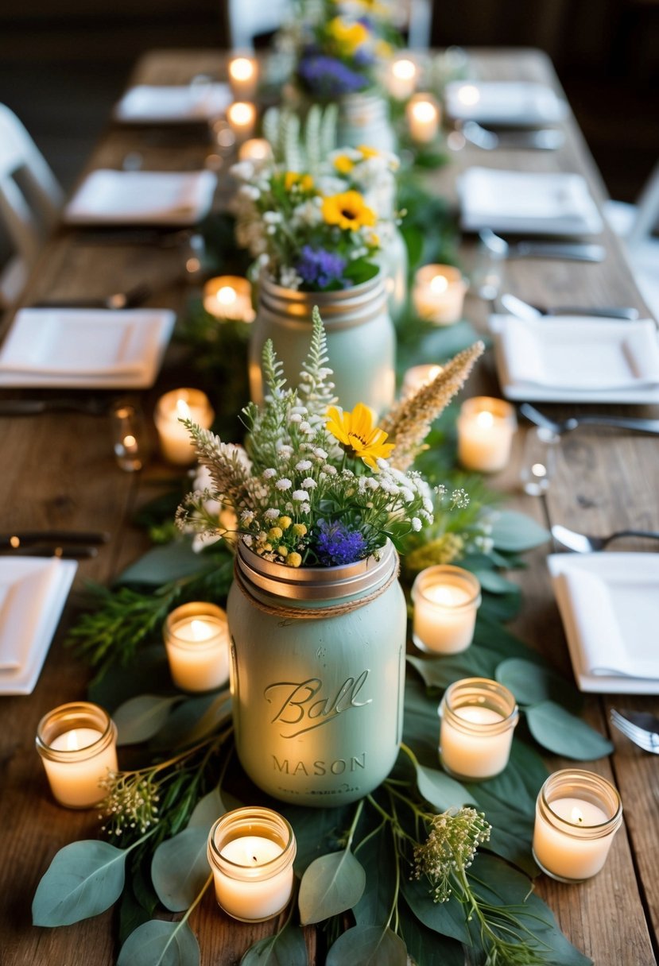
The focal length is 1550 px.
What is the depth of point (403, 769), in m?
1.158
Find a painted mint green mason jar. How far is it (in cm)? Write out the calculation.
Location: (318, 675)
Endpoints: (316, 567), (319, 806)
Span in pixels = √((319 − 316)² + (806 − 567)²) = 239 px
Actual span ≈ 16.3 cm
Distance = focal length × actual span ÷ span in pixels = 1550 × 16.3 ÷ 239 = 105.7 cm
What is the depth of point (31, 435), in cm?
154.3
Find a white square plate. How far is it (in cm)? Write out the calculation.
Location: (141, 199)
Endpoints: (66, 206), (213, 193)
Span in pixels = √((213 − 66)² + (206 − 193)²) = 148 px
Actual span ≈ 19.4 cm
Distance = focal length × actual span ÷ span in pixels = 1550 × 19.4 ÷ 148 = 203.2 cm
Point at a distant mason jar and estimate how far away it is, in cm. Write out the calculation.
Location: (344, 335)
Endpoints: (257, 318), (394, 358)
Span in pixels = √((394 − 257)² + (358 − 318)²) = 143 px
Actual span ≈ 12.3 cm
Distance = focal length × actual span ÷ span in pixels = 1550 × 12.3 ÷ 143 = 133.3 cm
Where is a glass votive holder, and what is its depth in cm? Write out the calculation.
Location: (575, 824)
Endpoints: (564, 881), (586, 772)
Span in pixels = √((586 − 564)² + (881 − 772)²) = 111 px
Actual span ≈ 7.7 cm
Distance = focal length × actual span ÷ span in pixels = 1550 × 7.7 ÷ 111 = 107.5 cm
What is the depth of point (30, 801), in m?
1.143
